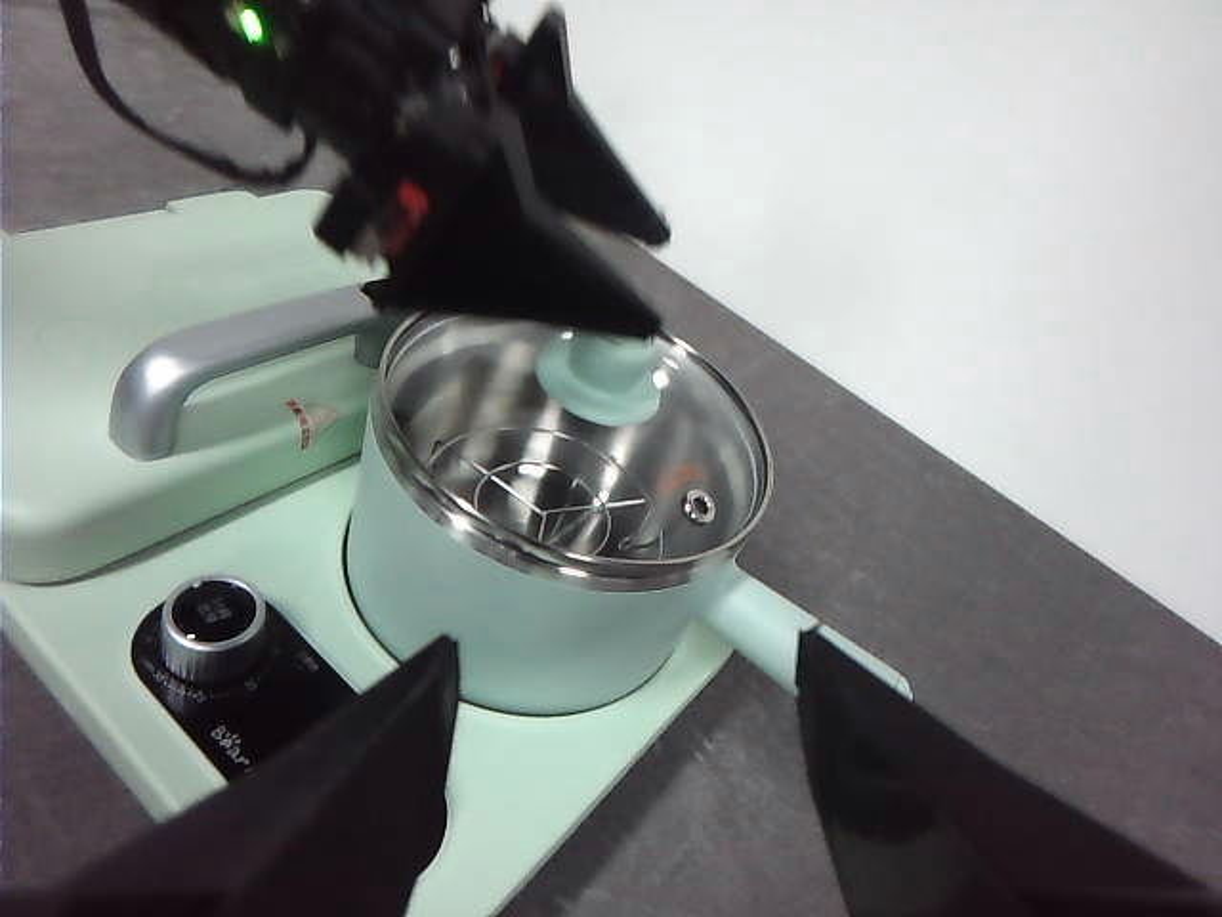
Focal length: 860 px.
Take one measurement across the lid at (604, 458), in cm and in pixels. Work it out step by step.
True span ≈ 15.2 cm
Opposite edges: (376, 436), (769, 475)
Span in the image = √((769 − 376)² + (475 − 436)²) = 395 px
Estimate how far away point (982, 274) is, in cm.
64.4
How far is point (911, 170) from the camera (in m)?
0.649
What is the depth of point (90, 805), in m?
0.312
